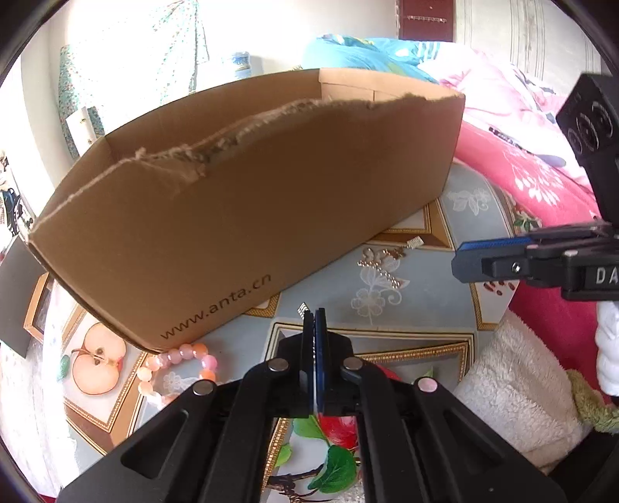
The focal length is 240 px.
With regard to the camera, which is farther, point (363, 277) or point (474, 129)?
point (474, 129)

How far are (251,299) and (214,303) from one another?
0.083 ft

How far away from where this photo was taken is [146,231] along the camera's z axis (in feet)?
0.251

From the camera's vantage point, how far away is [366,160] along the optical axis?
12.5 cm

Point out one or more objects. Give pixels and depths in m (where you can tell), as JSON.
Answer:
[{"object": "small silver charm", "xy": [302, 308]}, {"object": "cardboard box", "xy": [247, 201], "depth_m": 0.099}, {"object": "pink bead bracelet", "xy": [178, 365]}]

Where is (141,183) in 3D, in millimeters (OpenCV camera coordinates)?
(-58, -27, 64)

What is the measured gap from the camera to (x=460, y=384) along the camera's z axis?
0.112 metres

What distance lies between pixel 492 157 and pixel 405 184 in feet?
0.812

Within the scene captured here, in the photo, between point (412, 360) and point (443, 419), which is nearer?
point (443, 419)

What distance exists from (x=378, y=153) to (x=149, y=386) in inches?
8.13

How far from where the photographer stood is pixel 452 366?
12.0 cm

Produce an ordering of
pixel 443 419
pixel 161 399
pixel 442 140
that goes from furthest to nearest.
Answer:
pixel 442 140
pixel 161 399
pixel 443 419

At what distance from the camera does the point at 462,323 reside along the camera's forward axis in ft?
0.450

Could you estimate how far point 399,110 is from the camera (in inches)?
4.32

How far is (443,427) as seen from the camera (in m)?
0.046

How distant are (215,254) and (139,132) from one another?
0.222 meters

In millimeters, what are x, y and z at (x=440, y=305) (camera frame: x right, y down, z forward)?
(92, 32, 148)

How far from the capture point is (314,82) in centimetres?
27.2
